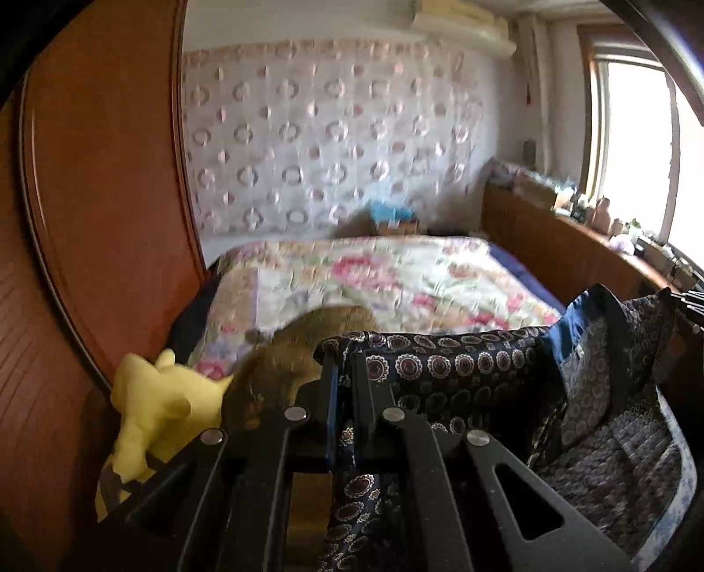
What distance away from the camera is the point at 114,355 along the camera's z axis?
1.480ft

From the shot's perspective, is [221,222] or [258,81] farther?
[221,222]

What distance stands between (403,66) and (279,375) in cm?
210.8

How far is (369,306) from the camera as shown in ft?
3.02

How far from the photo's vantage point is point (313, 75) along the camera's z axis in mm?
1375

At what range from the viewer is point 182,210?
0.87 meters

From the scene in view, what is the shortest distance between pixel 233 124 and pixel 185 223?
106.8cm

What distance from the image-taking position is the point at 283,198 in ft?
5.97

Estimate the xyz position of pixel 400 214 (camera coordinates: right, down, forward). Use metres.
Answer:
(0.406, -0.595, 1.905)

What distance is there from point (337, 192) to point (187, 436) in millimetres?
1824

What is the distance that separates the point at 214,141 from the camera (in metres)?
1.50

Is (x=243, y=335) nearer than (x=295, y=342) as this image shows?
No

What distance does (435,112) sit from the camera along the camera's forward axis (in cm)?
159.4

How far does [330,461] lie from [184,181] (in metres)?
1.10

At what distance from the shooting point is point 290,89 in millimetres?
1407

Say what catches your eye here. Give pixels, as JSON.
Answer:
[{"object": "dark patterned garment", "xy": [462, 370]}]

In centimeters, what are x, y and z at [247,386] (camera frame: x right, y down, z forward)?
(-10.9, 10.0, 27.8)
